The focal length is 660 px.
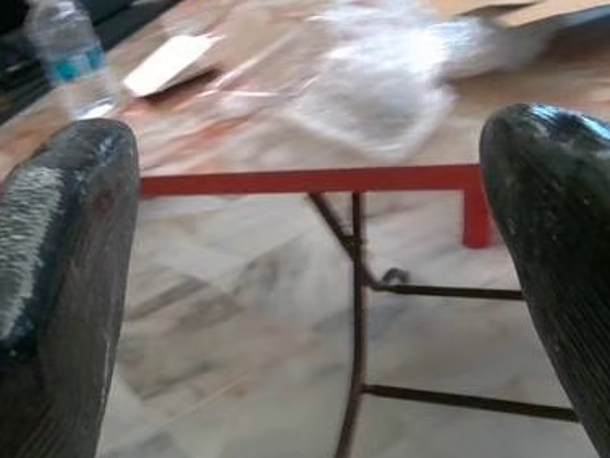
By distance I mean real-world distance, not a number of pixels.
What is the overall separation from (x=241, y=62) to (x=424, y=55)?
280 mm

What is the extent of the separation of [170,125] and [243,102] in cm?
6.2

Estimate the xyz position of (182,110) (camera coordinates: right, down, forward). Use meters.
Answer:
(-0.106, -0.101, 0.546)

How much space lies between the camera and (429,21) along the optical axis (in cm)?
40.8

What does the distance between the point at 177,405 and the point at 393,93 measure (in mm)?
1011

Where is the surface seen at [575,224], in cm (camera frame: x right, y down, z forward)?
(3.0, -0.1, 7.5)

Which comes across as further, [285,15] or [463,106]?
[285,15]

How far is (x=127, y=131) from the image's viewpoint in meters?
0.093

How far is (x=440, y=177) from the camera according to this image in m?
0.376

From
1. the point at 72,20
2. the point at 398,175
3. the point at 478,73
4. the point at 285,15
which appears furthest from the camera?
the point at 285,15

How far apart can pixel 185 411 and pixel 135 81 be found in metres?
0.799

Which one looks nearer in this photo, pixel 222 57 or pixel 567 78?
pixel 567 78

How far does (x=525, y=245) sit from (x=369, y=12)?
0.368m

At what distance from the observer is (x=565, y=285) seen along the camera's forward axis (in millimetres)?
79

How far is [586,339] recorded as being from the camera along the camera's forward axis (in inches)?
3.00

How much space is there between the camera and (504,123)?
0.309ft

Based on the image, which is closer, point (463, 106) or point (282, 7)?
point (463, 106)

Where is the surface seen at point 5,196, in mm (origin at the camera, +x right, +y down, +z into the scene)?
(-31, -3, 65)

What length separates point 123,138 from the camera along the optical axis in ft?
0.293

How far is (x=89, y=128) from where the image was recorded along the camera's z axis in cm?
8.7

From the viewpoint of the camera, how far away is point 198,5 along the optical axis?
0.902 meters

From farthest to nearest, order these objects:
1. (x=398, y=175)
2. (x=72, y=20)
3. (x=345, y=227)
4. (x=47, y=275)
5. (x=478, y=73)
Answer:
(x=345, y=227), (x=72, y=20), (x=478, y=73), (x=398, y=175), (x=47, y=275)
